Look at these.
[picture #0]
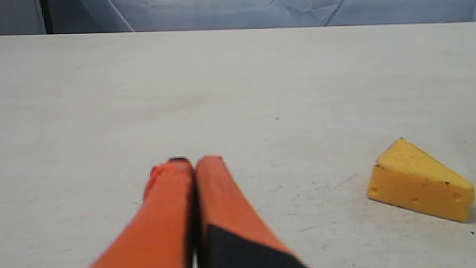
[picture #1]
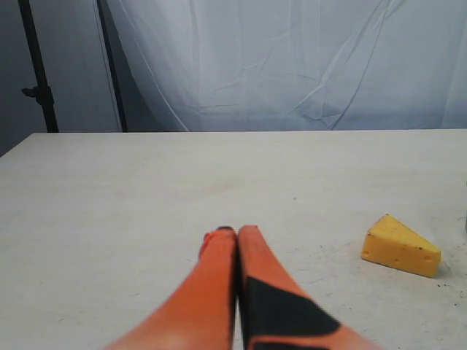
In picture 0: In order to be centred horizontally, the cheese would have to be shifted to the left.
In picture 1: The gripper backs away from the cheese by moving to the left.
